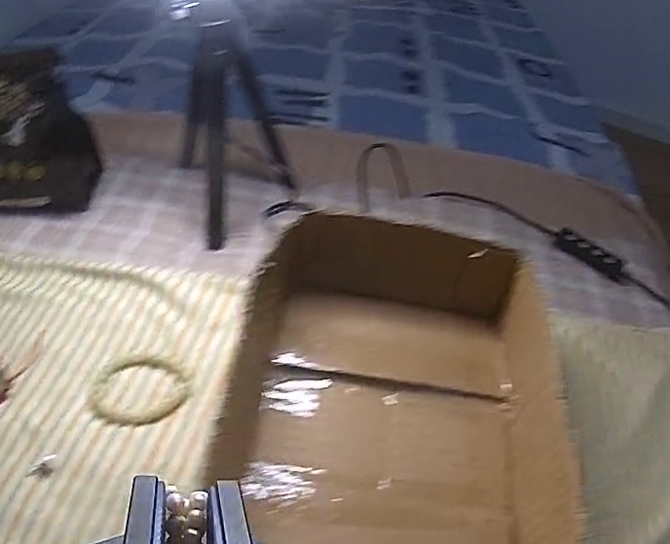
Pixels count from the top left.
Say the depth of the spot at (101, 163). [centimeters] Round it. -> Around 53 centimetres.
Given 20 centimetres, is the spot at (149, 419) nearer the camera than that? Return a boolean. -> False
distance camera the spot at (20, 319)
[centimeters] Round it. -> Around 38 centimetres.
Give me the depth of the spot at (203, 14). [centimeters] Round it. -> Around 42 centimetres.
